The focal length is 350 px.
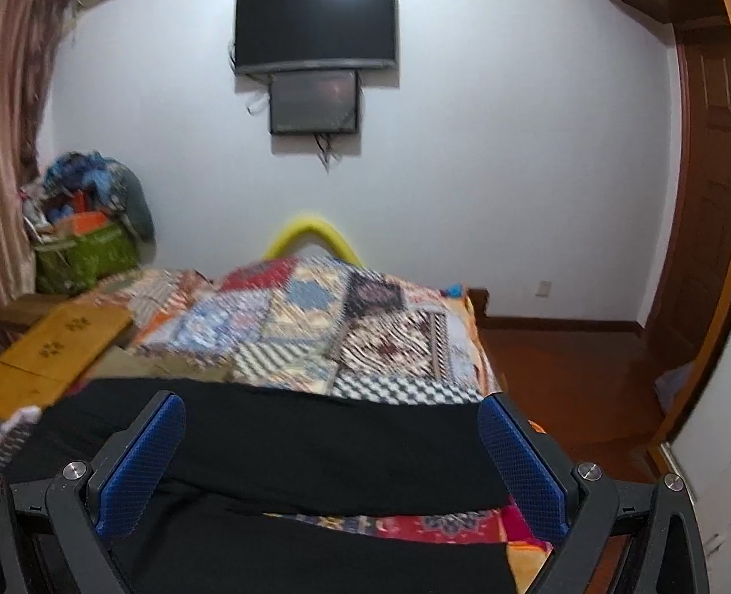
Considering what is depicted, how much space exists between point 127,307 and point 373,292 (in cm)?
76.8

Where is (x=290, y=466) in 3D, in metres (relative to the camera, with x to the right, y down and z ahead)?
(-0.089, 0.209, 0.390)

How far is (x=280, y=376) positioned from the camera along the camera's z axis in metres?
0.558

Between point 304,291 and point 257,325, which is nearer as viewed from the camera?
point 257,325

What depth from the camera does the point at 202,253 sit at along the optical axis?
1702 millimetres

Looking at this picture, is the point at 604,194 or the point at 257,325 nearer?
the point at 257,325

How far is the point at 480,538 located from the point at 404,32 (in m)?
1.727

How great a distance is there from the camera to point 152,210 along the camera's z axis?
1.594m

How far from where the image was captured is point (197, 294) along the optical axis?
108.6 centimetres

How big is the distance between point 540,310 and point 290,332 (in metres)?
1.575

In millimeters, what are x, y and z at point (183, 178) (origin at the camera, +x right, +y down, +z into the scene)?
(-906, -608, 1532)

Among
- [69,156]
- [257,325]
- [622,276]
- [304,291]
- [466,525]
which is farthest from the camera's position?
[622,276]

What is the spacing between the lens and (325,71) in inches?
50.12

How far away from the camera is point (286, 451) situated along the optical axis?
0.410 metres

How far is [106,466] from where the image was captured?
68mm

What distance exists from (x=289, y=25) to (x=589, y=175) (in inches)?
63.36

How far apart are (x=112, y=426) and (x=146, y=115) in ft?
5.585

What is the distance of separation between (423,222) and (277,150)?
0.758 meters

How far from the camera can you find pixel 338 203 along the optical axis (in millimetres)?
1595

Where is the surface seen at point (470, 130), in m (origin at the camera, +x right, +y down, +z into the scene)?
(0.495, -0.756, 1.428)

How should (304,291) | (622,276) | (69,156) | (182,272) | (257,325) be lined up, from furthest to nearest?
(622,276) → (69,156) → (182,272) → (304,291) → (257,325)

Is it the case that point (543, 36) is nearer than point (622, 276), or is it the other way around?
point (543, 36)

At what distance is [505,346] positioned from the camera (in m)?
1.642
